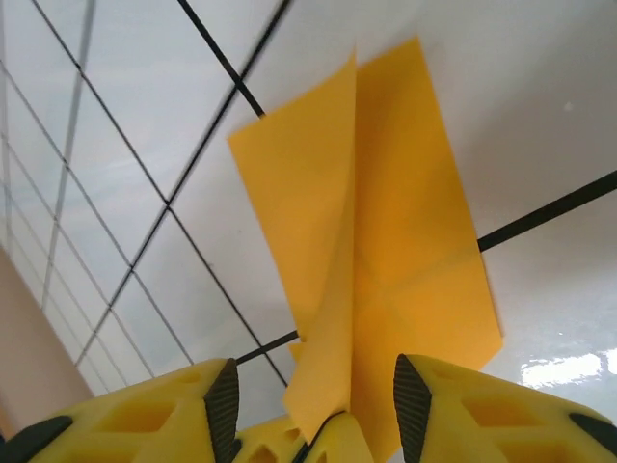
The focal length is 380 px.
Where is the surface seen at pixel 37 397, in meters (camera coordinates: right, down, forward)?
(-0.411, 0.246, 0.571)

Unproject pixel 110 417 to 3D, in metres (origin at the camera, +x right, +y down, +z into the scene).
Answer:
(-0.035, 0.032, 0.066)

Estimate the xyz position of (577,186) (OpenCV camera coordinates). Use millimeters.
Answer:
(67, -12, 93)

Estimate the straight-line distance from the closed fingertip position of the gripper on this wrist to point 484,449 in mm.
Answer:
46

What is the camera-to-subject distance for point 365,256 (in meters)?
0.142

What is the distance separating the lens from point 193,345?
27.4 centimetres

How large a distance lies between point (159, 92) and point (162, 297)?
0.493ft

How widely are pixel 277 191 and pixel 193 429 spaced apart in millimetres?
108

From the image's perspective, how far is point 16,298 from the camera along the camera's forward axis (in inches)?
23.83

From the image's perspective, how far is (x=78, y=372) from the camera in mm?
601

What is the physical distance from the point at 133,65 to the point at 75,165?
5.32 inches

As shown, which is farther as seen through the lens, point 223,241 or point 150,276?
point 150,276

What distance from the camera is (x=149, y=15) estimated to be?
0.170 m

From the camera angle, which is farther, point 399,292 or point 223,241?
point 223,241

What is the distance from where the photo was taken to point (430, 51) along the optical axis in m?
0.103

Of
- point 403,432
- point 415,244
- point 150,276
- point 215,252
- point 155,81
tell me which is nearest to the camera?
point 403,432

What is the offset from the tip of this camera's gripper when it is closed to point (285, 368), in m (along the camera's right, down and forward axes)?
(-0.014, 0.039, 0.115)

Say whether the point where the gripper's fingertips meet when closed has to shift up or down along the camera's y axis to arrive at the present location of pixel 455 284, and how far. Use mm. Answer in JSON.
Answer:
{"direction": "up", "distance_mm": 19}

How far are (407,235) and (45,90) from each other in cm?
28.6

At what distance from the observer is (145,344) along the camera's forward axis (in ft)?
1.119

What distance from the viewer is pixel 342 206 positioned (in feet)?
0.465

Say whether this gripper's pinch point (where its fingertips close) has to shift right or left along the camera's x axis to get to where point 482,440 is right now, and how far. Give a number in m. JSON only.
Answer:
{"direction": "right", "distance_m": 0.024}

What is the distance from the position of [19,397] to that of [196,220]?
1.866 ft

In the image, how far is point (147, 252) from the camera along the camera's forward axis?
0.264 meters

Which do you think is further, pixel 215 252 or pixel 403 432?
pixel 215 252

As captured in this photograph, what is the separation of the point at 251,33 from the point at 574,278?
0.431ft

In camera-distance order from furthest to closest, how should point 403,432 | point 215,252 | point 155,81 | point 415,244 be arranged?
1. point 215,252
2. point 155,81
3. point 415,244
4. point 403,432
